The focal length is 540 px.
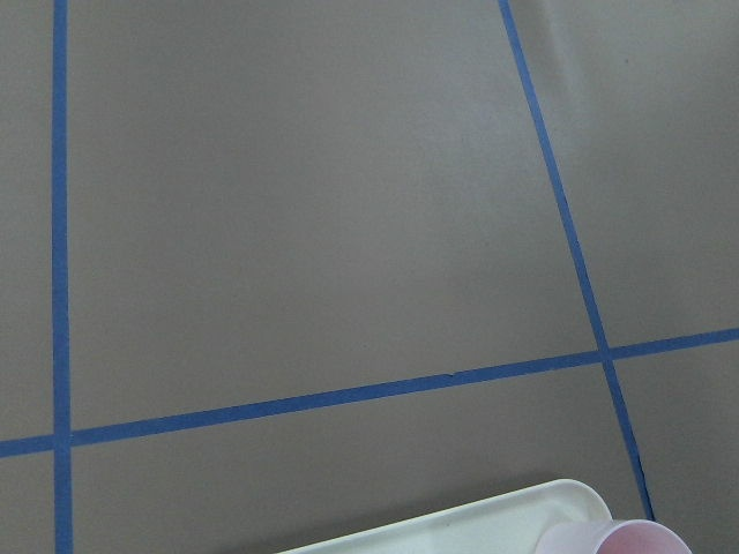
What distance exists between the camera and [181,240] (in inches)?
15.57

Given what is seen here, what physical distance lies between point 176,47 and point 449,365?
1.115ft

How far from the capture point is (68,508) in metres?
0.33

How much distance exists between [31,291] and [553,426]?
0.39 meters

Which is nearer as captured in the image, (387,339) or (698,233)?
(387,339)

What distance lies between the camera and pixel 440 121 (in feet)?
1.55

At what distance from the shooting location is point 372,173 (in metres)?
0.44

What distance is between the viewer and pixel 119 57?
430 millimetres

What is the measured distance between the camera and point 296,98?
0.45 metres

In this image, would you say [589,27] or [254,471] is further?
[589,27]

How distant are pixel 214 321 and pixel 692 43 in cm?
56.0

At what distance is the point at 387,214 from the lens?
1.425ft

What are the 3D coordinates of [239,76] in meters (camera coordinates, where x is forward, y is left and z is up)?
(0.446, 0.108, 0.169)

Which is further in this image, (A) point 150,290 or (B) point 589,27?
(B) point 589,27

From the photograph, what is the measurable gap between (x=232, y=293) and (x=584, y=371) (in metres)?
0.28

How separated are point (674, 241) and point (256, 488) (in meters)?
0.41

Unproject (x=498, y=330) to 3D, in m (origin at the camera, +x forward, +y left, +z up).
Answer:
(0.423, -0.101, -0.040)

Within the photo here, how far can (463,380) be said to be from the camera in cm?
40.6

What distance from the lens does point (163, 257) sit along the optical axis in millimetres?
389

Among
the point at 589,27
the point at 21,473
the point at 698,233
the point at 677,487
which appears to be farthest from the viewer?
the point at 589,27

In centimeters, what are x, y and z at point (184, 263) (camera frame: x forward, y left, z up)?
(39.1, 13.5, 1.2)

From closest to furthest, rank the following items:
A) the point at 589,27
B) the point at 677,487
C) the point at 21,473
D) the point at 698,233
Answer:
the point at 21,473 → the point at 677,487 → the point at 698,233 → the point at 589,27
